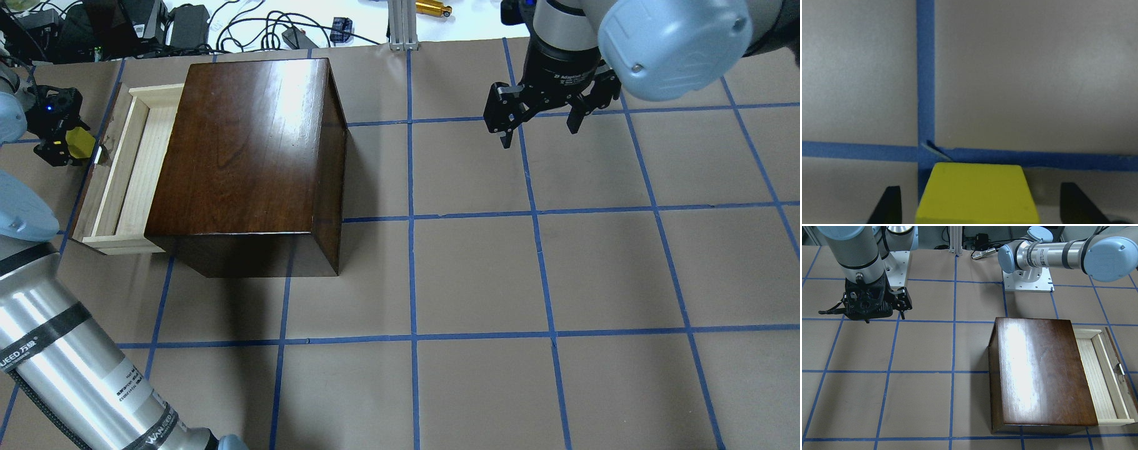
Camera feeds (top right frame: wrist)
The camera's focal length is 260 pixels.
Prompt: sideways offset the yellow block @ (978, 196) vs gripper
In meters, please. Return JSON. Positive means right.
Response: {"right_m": -0.003}

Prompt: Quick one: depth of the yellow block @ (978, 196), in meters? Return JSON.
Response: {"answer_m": 0.130}

